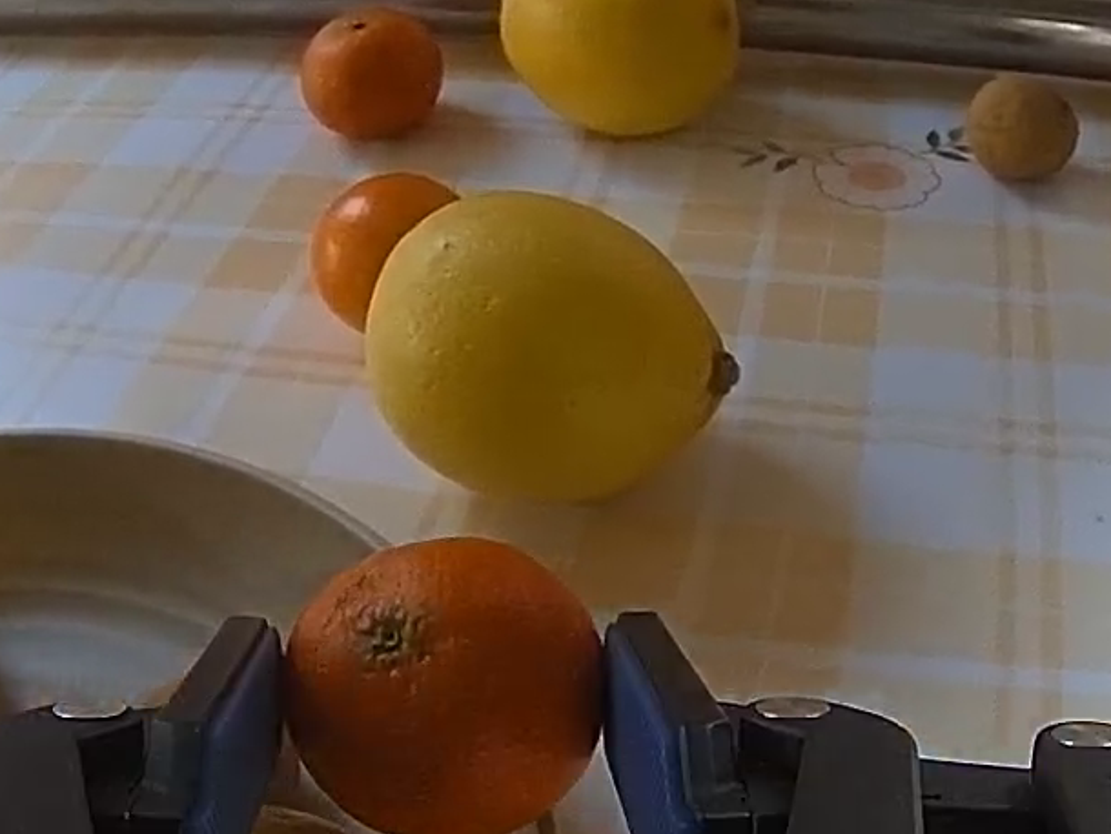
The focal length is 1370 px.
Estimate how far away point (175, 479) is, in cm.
23.1
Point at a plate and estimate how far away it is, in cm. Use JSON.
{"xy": [95, 556], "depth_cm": 23.6}
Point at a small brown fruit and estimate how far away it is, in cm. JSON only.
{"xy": [1015, 130], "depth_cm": 30.2}
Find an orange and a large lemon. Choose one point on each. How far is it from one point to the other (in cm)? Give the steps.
Orange: pixel (448, 671), depth ≈ 13.3 cm
Large lemon: pixel (540, 350), depth ≈ 22.4 cm
Difference across the image ≈ 3.4 cm
Depth difference = 22.4 - 13.3 = 9.1 cm
Straight-line distance = √(difference across the image² + depth difference²) = √(3.4² + 9.1²) = 9.7 cm
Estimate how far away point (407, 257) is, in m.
0.240
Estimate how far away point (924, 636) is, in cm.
21.6
